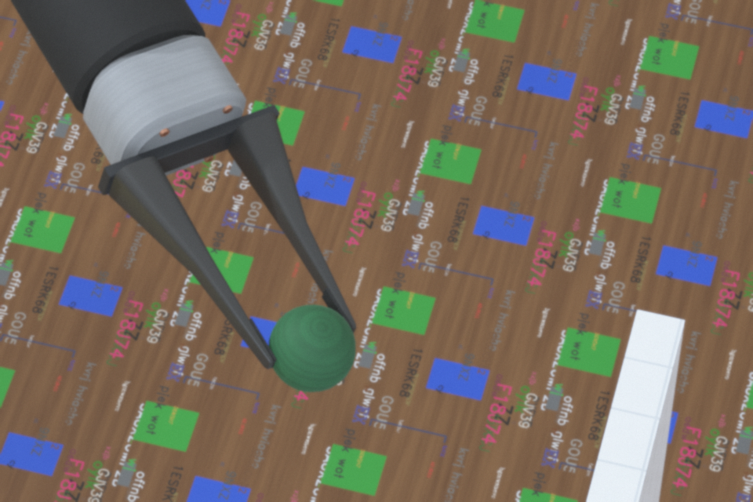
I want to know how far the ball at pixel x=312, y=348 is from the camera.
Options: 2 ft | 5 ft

5 ft

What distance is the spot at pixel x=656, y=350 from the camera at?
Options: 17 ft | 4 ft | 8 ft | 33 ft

4 ft

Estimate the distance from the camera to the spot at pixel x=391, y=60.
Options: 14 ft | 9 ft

9 ft

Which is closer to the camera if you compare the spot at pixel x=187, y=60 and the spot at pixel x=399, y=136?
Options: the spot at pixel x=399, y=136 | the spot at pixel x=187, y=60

the spot at pixel x=187, y=60

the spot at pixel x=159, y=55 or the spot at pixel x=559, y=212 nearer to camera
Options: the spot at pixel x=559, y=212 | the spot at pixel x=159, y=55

the spot at pixel x=159, y=55

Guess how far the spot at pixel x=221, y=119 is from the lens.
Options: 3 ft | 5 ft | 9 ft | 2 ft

5 ft

